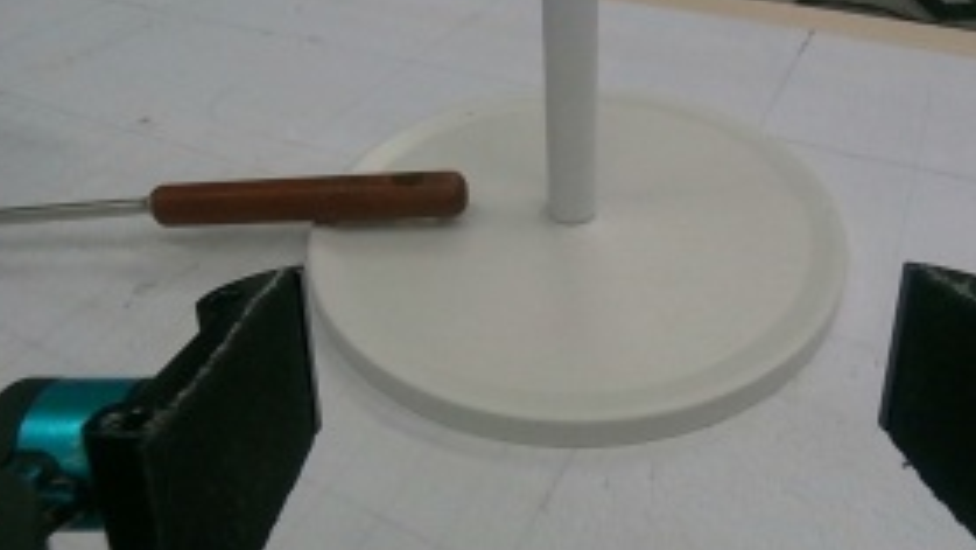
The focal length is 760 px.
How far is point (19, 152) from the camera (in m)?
0.384
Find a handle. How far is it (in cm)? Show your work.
Pixel: (383, 197)
Edges: (152, 208), (466, 192)
Size in the image = sqrt((466 - 152)^2 + (208 - 192)^2) = 314 px
True size: about 12.5 cm
Distance from the camera = focal length * true size / size in the image = 760 * 12.5 / 314 = 30.3 cm
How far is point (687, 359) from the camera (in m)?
0.243
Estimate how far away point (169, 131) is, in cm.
39.4
